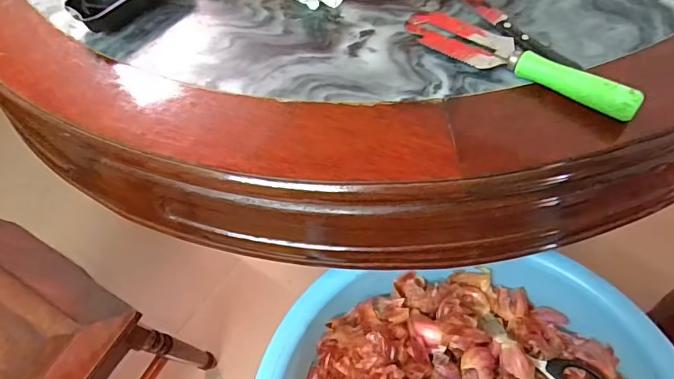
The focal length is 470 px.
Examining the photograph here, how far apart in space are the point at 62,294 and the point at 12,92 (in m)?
0.388

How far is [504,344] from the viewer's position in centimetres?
42.1

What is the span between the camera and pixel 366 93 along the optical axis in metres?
0.387

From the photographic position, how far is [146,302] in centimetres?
117.1

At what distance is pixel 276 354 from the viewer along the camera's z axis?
0.408 metres

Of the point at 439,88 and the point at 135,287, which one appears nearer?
the point at 439,88

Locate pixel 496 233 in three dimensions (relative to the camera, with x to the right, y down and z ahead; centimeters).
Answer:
(13.8, 3.8, 40.8)

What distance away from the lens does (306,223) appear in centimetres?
42.7

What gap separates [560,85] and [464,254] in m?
0.167

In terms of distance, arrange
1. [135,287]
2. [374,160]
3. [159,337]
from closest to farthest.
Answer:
1. [374,160]
2. [159,337]
3. [135,287]

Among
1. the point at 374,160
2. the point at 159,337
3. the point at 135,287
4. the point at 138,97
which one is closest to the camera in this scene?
the point at 374,160

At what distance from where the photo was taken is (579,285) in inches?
16.54

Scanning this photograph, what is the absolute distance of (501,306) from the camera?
1.517ft

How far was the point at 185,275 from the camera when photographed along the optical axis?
1.261m

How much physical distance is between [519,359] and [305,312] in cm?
19.0

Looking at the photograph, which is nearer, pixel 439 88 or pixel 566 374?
pixel 439 88

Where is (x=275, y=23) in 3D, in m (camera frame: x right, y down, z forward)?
(-0.058, -0.157, 0.441)

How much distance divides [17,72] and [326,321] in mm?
364

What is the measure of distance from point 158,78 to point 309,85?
13.6 centimetres

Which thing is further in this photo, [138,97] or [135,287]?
[135,287]

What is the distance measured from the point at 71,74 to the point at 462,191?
355 mm

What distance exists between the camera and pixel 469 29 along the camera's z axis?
411mm

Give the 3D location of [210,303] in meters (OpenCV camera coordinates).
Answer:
(-0.299, 0.270, 1.132)
